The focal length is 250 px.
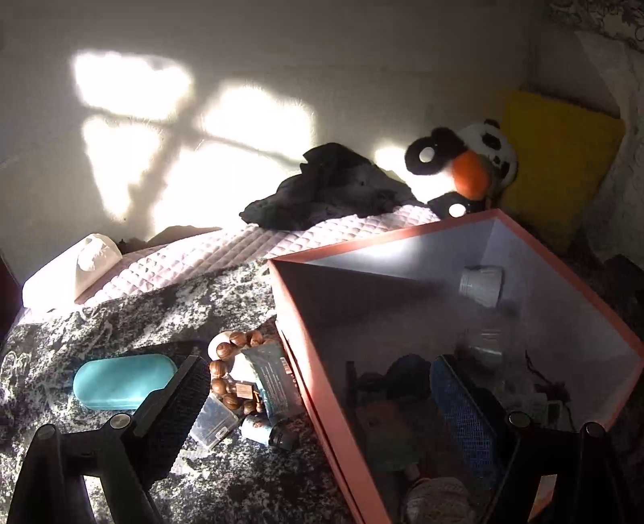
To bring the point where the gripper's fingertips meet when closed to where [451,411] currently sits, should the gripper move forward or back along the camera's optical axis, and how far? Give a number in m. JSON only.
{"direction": "back", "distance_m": 0.043}

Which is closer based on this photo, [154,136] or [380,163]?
[154,136]

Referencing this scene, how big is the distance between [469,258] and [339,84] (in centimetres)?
44.2

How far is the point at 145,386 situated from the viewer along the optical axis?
26.7cm

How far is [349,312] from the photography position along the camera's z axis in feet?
1.196

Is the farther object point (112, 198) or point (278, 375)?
point (112, 198)

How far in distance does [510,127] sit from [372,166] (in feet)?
1.377

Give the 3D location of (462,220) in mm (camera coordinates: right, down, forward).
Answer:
(190, -66, 351)

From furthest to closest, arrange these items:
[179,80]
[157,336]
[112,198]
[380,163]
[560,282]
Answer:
[380,163] → [112,198] → [179,80] → [157,336] → [560,282]

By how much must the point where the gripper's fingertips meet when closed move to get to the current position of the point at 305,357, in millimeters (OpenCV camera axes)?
(-12, 35, 92)

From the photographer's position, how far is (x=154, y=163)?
51.4cm

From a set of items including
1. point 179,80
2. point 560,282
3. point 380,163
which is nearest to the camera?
point 560,282

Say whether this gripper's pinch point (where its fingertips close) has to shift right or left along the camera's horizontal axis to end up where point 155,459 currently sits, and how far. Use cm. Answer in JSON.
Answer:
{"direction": "left", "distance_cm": 4.6}

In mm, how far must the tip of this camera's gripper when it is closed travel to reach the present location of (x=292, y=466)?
189

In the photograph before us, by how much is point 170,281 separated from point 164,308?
2.61 inches

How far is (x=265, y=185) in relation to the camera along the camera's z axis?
62.1cm

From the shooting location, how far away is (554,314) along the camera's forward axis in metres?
0.286

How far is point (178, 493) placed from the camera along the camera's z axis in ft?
0.652

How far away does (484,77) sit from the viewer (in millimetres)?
561

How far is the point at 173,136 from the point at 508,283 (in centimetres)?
66.7

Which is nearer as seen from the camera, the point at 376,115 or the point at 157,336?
the point at 157,336

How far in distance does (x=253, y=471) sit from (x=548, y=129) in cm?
85.2

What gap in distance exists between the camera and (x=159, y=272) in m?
0.465

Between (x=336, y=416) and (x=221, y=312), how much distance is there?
0.266 metres

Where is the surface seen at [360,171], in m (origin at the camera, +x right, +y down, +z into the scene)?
(0.086, -0.215, 0.603)

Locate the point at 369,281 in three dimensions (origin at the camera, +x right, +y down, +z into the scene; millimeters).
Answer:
(59, 15, 343)

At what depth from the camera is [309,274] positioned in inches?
11.73
